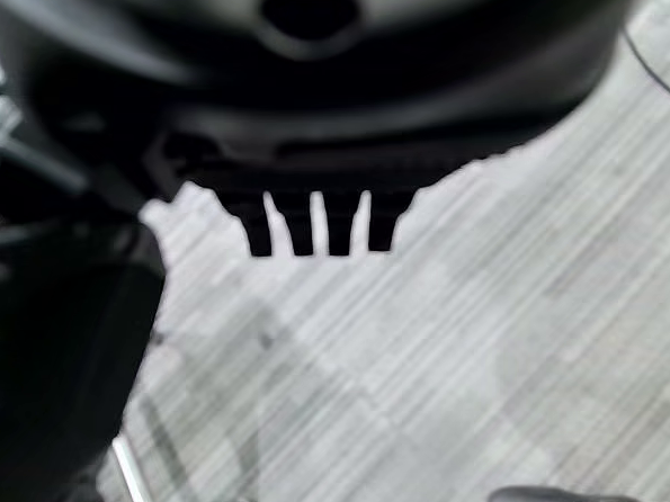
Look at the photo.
(1) Which is the closer of the two, pixel (466,366) or pixel (34,162)?
Solution: pixel (34,162)
(2) Which is the closer of the two, pixel (431,169) or pixel (313,343)?
Solution: pixel (431,169)
(3) Which is the closer of the two, pixel (122,184) or pixel (431,374)?
Solution: pixel (122,184)
(4) Distance of pixel (337,359) from the lens? (Unit: meters) Leave out the unit.
Solution: 0.731
(5) How much is the distance from pixel (466,366) to pixel (34,162)? (Unit: meters) Leave out the unit.
Solution: 0.722
(6) What is the true 3D distance from pixel (337,359) to pixel (431,374)? (Unit: meters) Leave out the unit.
Solution: 0.197
